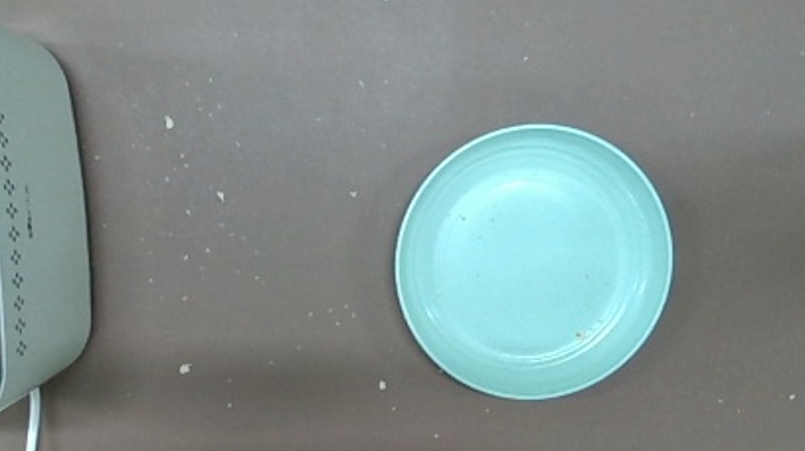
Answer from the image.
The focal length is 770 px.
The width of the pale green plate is twenty centimetres.
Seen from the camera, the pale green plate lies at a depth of fifty-six centimetres.
